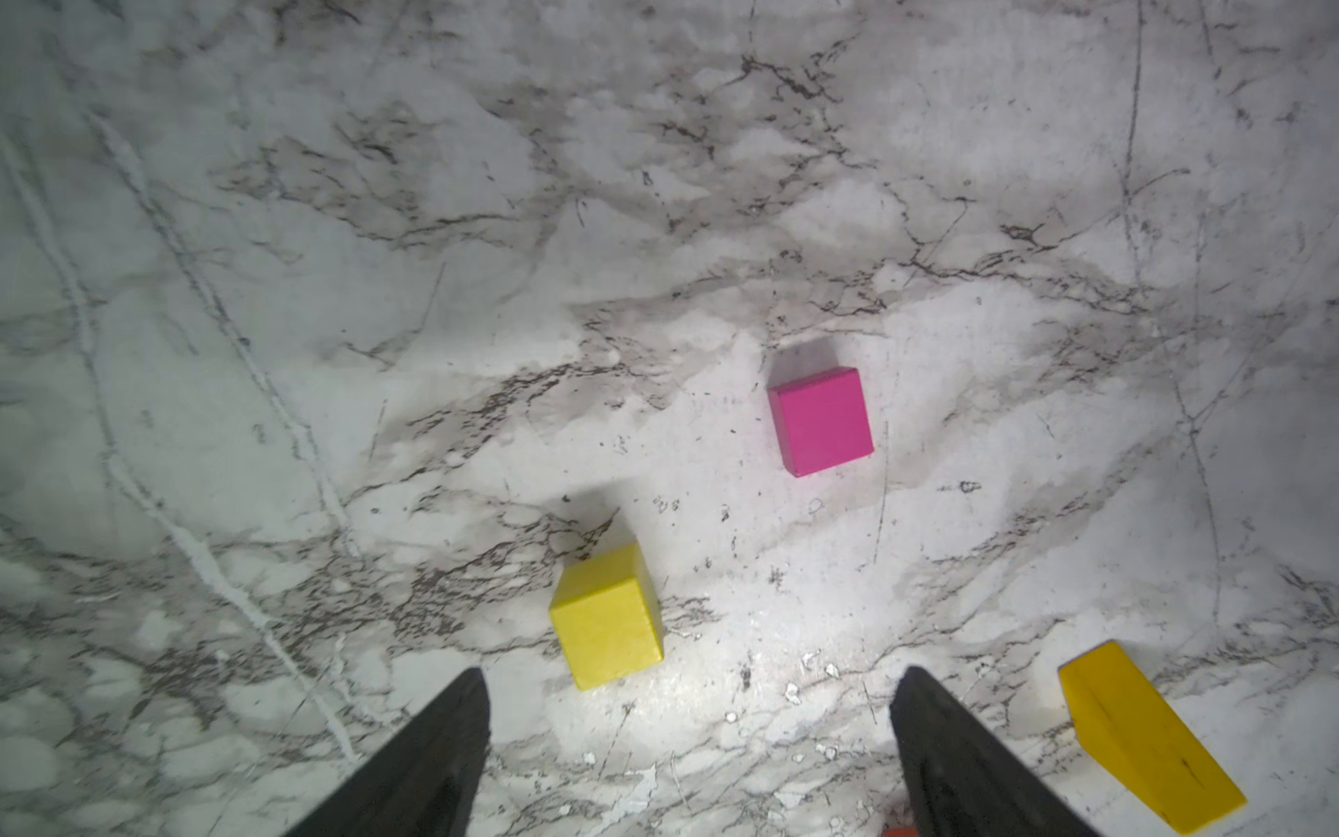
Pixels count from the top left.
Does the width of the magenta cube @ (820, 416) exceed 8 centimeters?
No
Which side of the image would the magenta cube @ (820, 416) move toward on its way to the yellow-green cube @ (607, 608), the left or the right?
Left
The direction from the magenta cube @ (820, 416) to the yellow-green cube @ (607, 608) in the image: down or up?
Down
